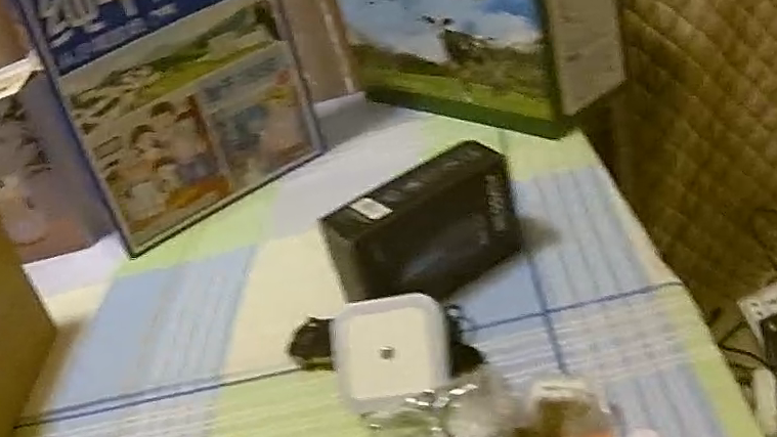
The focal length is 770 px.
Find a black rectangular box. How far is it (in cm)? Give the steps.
Location: (442, 223)
Endpoints: (341, 280), (510, 189)
Size in the image = sqrt((510 - 341)^2 + (280 - 189)^2) = 192 px
True size: about 13.2 cm
Distance = focal length * true size / size in the image = 770 * 13.2 / 192 = 52.9 cm
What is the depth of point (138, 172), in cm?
64.7
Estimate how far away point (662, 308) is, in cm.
47.0
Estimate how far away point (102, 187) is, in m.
0.634
